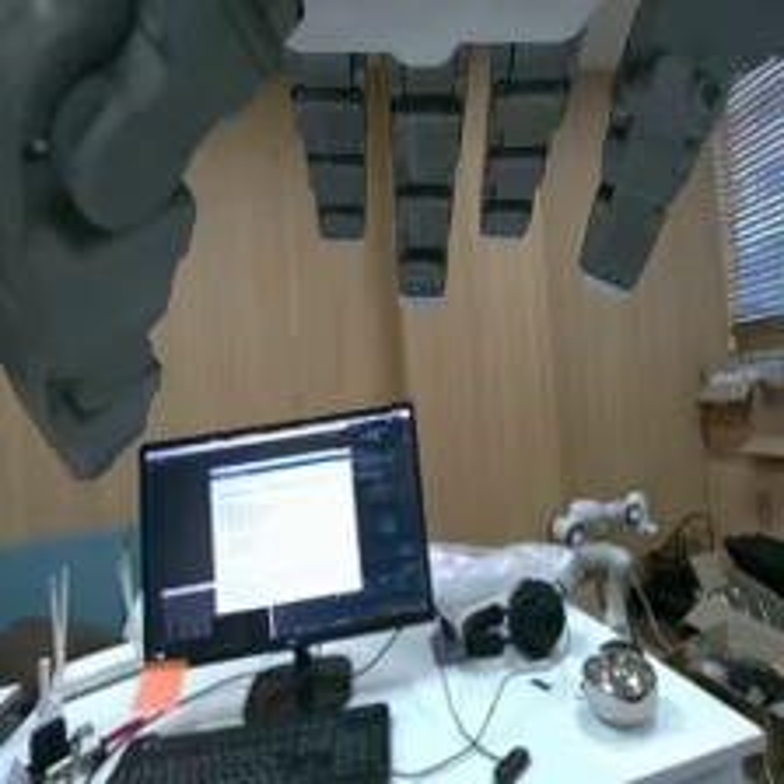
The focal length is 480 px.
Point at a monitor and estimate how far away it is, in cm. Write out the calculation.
Pixel: (299, 533)
Opposite edges: (146, 553), (425, 526)
Apparent size = sqrt((425 - 146)^2 + (553 - 526)^2) = 280 px
Physical size: about 53.6 cm
Distance from the camera = focal length * physical size / apparent size = 480 * 53.6 / 280 = 91.9 cm
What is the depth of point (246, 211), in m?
2.619
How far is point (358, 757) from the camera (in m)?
0.717
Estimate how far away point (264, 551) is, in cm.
92.4
